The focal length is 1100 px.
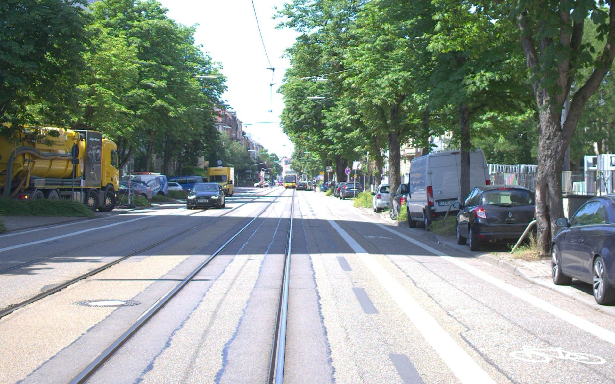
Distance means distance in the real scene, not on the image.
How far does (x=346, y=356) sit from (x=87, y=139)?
4255 cm

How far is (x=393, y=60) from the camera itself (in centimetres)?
4152

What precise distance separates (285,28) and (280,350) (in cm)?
4374

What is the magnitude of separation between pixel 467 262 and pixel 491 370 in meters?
12.8

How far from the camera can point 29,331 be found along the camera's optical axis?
10701 millimetres

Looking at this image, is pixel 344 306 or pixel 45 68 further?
pixel 45 68

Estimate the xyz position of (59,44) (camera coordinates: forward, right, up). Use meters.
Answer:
(42.88, -9.60, 5.58)

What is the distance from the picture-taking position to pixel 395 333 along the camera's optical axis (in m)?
10.9

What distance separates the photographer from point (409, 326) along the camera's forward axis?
1143 cm

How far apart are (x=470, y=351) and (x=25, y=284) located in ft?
25.4

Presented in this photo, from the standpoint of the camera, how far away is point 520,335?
36.0 ft

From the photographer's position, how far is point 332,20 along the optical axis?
5009 centimetres

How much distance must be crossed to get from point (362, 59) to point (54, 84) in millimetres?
13523

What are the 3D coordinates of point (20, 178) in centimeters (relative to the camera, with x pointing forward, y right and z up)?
(4480, -1162, 41)

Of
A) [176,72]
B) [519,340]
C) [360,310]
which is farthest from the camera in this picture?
[176,72]

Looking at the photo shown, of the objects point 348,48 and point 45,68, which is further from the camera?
point 348,48

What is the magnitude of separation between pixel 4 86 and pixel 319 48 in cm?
1728

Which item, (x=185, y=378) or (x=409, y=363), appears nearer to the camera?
(x=185, y=378)

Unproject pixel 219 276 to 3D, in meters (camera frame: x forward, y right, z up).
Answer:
(17.00, -1.33, -1.36)

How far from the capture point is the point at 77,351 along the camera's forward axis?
9.54m

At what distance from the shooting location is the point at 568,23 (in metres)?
18.9

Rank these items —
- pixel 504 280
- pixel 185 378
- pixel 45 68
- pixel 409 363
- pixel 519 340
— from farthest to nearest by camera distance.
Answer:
1. pixel 45 68
2. pixel 504 280
3. pixel 519 340
4. pixel 409 363
5. pixel 185 378

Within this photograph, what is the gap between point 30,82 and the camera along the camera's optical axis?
4037 centimetres
